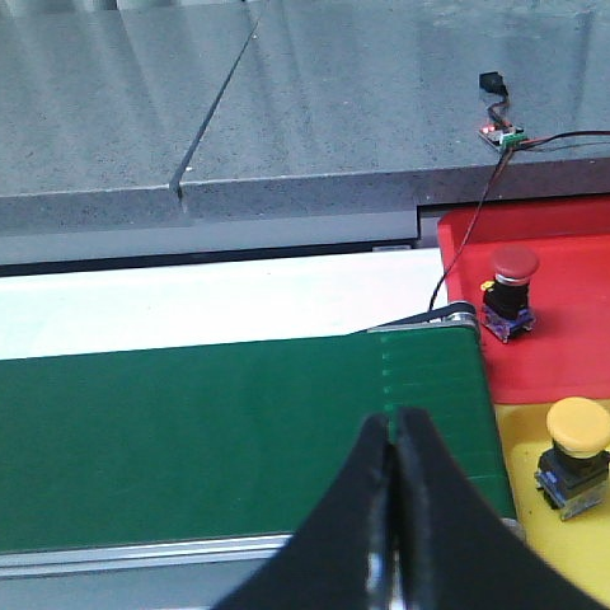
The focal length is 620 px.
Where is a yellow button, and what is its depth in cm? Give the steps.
Location: (580, 425)
Opposite edges: (557, 402), (603, 448)
Span in pixels = √((603 - 557)² + (448 - 402)²) = 65 px
Actual span ≈ 3.6 cm
Depth = focal length · actual span / span in pixels = 620 · 3.6 / 65 = 34.3 cm
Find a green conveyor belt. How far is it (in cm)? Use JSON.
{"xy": [207, 441], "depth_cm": 37.7}
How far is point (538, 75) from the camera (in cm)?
71.7
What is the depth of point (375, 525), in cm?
7.8
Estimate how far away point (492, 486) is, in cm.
33.8
